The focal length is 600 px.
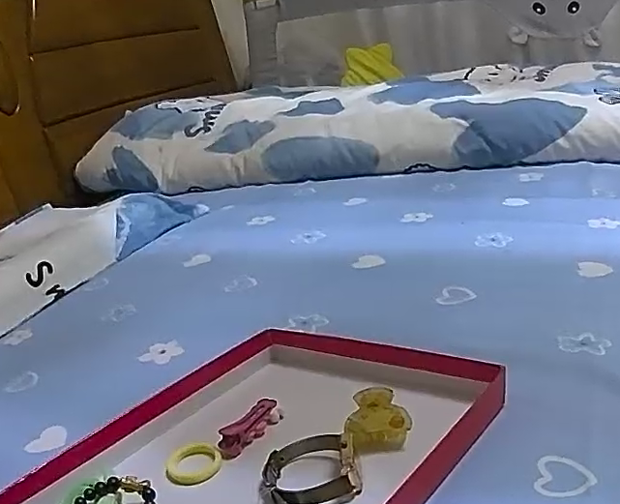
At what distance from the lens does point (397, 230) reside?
29.47 inches

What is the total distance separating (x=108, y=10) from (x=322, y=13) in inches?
25.96

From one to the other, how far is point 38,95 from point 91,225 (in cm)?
53.3

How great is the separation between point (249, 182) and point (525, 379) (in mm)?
853

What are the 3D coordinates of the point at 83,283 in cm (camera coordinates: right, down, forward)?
(-32.8, 3.8, 82.2)

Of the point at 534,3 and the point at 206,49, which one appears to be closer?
the point at 534,3

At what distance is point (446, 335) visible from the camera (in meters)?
0.47

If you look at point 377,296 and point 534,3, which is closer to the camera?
point 377,296

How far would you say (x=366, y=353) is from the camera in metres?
0.44

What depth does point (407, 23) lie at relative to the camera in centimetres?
167.5

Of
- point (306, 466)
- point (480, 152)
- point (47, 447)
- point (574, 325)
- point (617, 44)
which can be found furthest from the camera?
point (617, 44)

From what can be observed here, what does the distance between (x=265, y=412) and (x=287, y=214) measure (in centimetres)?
54.4

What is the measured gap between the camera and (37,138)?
1215 mm

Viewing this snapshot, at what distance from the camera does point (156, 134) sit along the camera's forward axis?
130.1cm

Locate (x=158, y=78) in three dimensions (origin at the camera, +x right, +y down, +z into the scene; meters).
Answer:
(-0.419, -0.488, 1.572)

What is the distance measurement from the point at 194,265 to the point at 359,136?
46.5 cm

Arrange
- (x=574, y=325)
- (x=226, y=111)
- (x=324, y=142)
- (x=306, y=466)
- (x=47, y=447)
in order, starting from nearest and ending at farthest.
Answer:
(x=306, y=466)
(x=47, y=447)
(x=574, y=325)
(x=324, y=142)
(x=226, y=111)

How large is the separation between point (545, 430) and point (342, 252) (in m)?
0.40

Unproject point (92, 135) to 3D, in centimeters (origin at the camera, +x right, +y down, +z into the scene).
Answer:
(-52.0, -29.2, 135.3)

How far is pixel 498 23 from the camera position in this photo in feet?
5.09

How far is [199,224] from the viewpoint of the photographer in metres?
0.97

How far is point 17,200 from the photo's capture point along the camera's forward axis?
3.802ft

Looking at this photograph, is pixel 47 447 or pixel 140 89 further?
pixel 140 89
